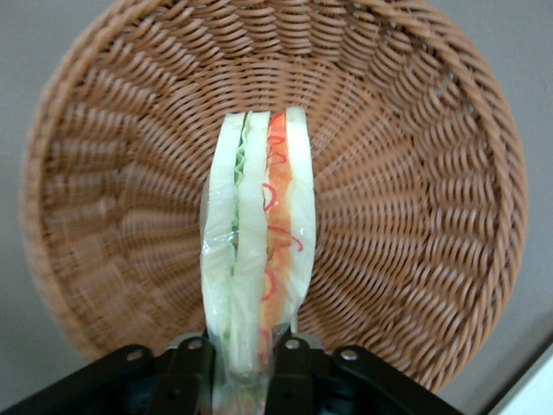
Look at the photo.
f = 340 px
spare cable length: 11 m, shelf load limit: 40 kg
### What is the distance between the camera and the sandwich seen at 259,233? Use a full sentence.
The depth of the sandwich seen at 259,233 is 147 mm.

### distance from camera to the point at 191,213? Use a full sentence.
Measured from the camera, the point at 191,213 is 239 mm away.

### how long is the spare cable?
11 m

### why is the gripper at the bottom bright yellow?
the gripper isn't yellow, it's black.

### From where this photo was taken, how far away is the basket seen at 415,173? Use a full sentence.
The estimated depth of the basket seen at 415,173 from the camera is 225 mm.

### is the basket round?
yes, the basket is round.

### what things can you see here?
there's a wrapped sandwich, a brown woven basket, a grey surface and a black gripper.

